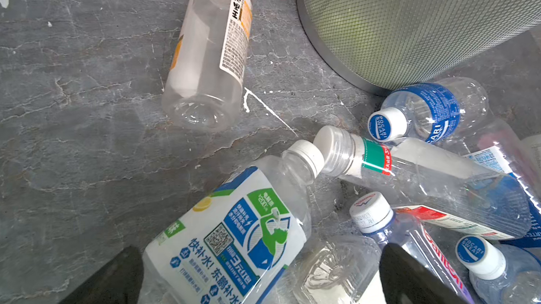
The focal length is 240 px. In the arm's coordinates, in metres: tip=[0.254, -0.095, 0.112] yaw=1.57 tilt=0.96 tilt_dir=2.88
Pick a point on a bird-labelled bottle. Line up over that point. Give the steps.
Bird-labelled bottle: pixel (201, 100)
Going straight down, the gripper lands at: (234, 259)
Gap right in the image ≈ -0.025 m
Gap up in the image ≈ 0.090 m
Image right, in the arm's axes = (cos(yaw), sin(yaw)) = (cos(1.57), sin(1.57)) = (0.001, 1.000)
Image up, in the arm's axes = (-sin(yaw), cos(yaw)) = (-1.000, 0.001)
Move = gap right · image right + gap up · image up = -0.025 · (0.001, 1.000) + 0.090 · (-1.000, 0.001) = (-0.090, -0.025) m
New position = tip + move = (0.254, -0.095) + (-0.090, -0.025) = (0.164, -0.120) m
Length of the move = √((-0.090)² + (-0.025)²) = 0.093 m
Lined up already (within 0.02 m)? 0.093 ≥ 0.02, so no
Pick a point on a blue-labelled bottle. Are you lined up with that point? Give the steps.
Blue-labelled bottle: pixel (537, 302)
Going straight down, the gripper lands at: (234, 259)
Gap right in the image ≈ 0.272 m
Gap up in the image ≈ -0.038 m
Image right, in the arm's axes = (cos(yaw), sin(yaw)) = (cos(1.57), sin(1.57)) = (0.001, 1.000)
Image up, in the arm's axes = (-sin(yaw), cos(yaw)) = (-1.000, 0.001)
Move = gap right · image right + gap up · image up = 0.272 · (0.001, 1.000) + (-0.038) · (-1.000, 0.001) = (0.038, 0.272) m
New position = tip + move = (0.254, -0.095) + (0.038, 0.272) = (0.292, 0.177) m
Length of the move = √(0.038² + 0.272²) = 0.275 m
Lined up (within 0.02 m)? 0.275 ≥ 0.02, so no
